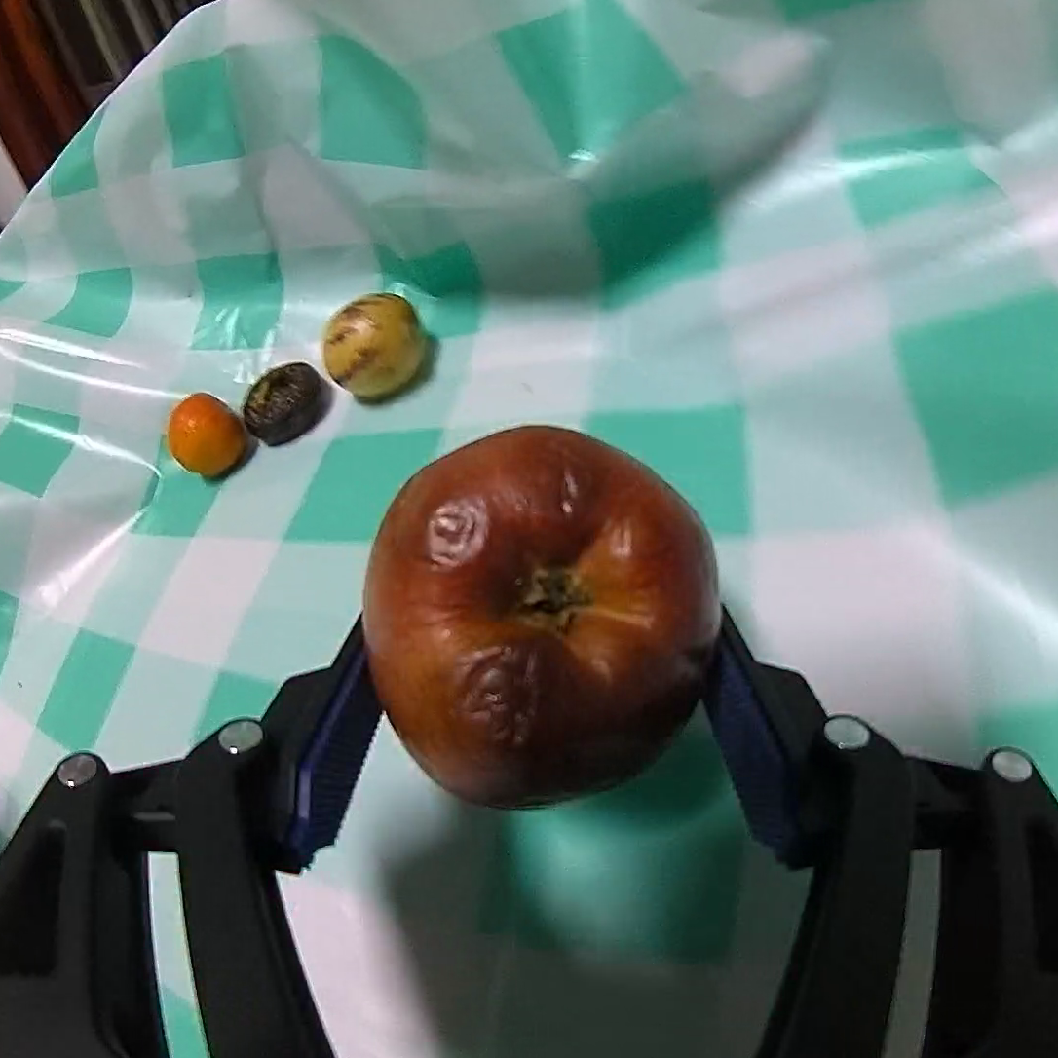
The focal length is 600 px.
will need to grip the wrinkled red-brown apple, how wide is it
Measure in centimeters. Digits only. 6.1
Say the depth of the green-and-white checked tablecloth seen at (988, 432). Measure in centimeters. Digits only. 12.7
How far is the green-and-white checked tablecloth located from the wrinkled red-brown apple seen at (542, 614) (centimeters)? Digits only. 12.7
